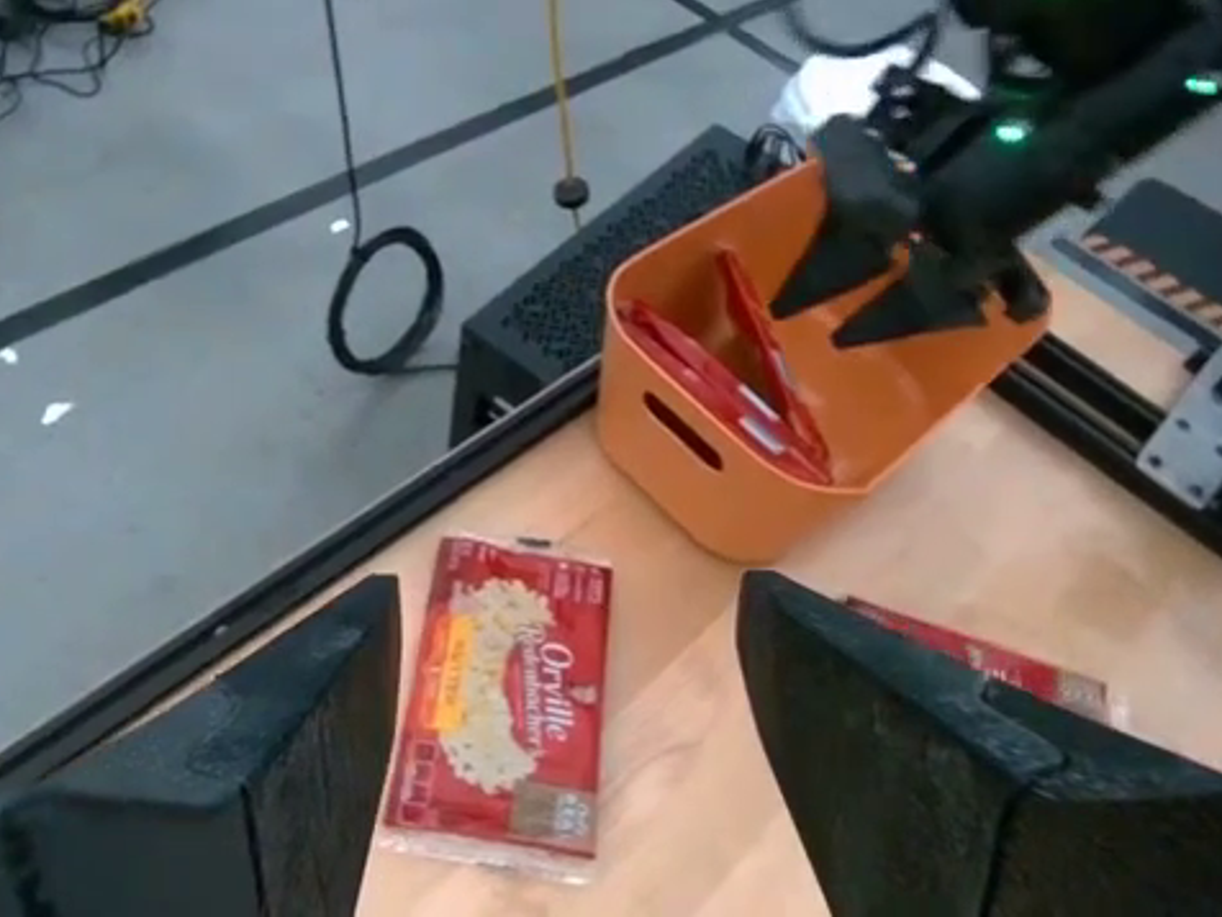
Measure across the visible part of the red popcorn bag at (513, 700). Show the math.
Real span ≈ 17.4 cm
Endpoints: (483, 863), (543, 543)
Apparent span = √((543 - 483)² + (863 - 543)²) = 326 px
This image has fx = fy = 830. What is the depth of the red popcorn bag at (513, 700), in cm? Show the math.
Depth = focal length · real span / apparent span = 830 · 17.4 / 326 = 44.3 cm
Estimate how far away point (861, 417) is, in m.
0.59
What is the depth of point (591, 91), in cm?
222.5
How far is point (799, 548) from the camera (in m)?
0.53
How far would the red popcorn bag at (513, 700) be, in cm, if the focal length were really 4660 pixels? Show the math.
Depth = focal length · real span / apparent span = 4660 · 17.4 / 326 = 248.7 cm
